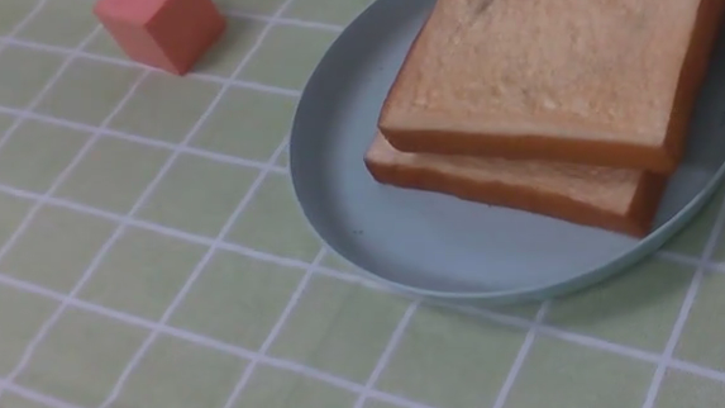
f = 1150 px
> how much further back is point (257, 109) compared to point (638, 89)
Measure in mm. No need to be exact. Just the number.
142
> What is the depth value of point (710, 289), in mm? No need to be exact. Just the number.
375
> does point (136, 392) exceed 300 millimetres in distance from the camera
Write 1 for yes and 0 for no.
1
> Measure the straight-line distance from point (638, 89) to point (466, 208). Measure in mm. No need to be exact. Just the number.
89
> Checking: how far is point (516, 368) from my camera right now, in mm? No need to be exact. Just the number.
386
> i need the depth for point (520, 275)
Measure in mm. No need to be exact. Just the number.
405
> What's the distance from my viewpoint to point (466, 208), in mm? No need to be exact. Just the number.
434
